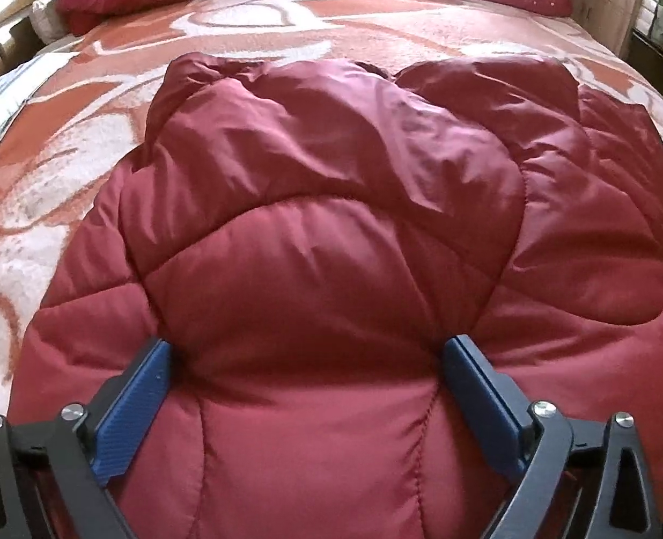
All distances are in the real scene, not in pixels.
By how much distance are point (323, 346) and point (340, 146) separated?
7.1 centimetres

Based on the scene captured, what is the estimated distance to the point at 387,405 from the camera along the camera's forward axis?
10.0cm

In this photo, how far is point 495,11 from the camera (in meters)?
0.611

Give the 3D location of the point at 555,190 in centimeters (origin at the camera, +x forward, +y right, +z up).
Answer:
(10.6, 8.8, 2.9)

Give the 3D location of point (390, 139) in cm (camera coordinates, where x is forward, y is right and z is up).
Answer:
(11.5, 2.2, 4.8)

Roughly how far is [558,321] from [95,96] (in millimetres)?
583

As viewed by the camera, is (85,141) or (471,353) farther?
(85,141)

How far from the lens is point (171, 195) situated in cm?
11.5

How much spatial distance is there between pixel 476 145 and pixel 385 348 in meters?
0.086

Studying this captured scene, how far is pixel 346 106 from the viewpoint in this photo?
4.96 inches

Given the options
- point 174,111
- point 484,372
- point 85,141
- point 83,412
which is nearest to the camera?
point 83,412

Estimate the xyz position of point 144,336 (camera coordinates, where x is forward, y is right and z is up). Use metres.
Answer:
(0.103, -0.066, -0.025)

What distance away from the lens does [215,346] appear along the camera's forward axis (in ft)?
0.331

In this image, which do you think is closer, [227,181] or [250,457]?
[250,457]

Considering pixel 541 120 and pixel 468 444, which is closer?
pixel 468 444

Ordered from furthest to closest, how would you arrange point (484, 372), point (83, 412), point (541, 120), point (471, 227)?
point (541, 120) > point (471, 227) > point (484, 372) > point (83, 412)

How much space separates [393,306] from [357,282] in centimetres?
1.4

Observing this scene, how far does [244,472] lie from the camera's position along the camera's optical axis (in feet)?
0.288

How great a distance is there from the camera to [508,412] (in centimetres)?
7.0

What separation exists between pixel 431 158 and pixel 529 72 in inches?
5.02

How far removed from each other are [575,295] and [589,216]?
0.031 metres

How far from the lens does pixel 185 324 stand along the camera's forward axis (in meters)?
0.101

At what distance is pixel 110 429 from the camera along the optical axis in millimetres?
61
